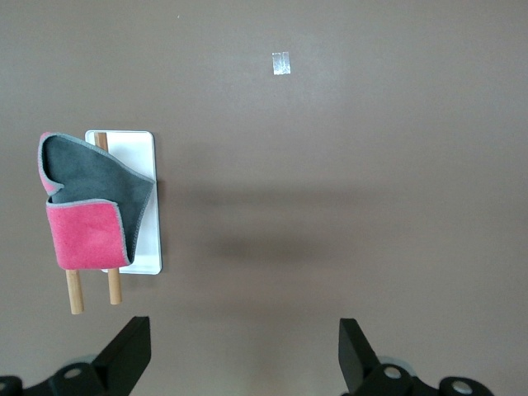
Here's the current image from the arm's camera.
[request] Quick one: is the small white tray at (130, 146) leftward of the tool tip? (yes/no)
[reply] yes
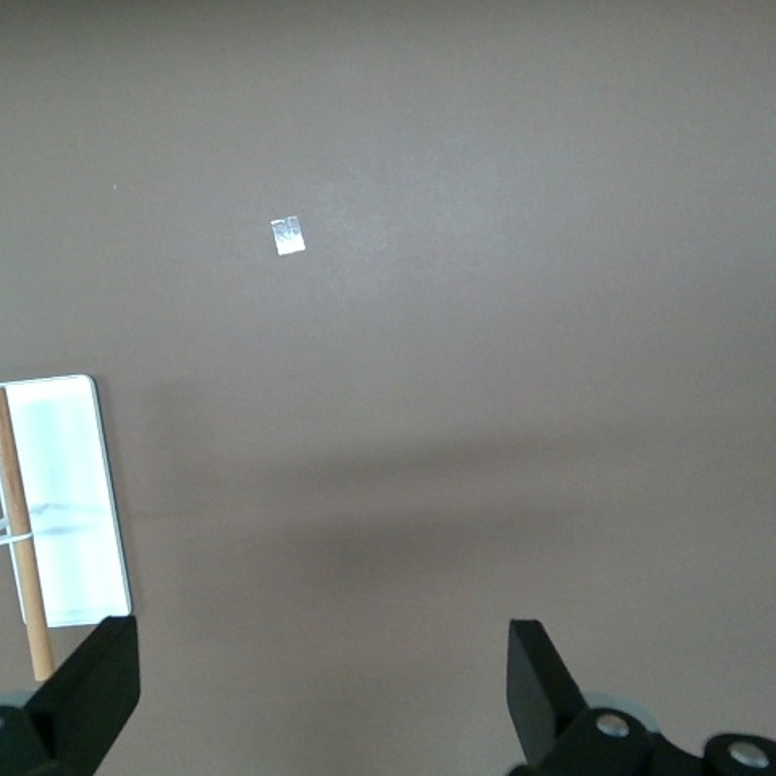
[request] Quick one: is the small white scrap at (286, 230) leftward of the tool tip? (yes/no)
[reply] yes
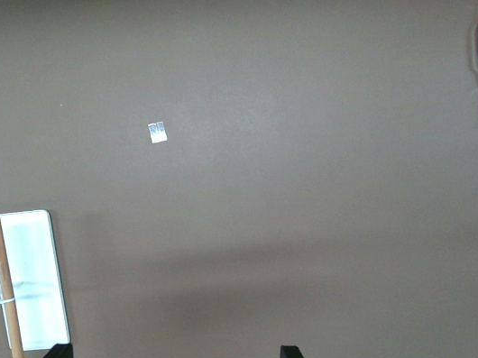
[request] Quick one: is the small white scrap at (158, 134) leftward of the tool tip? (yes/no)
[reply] yes
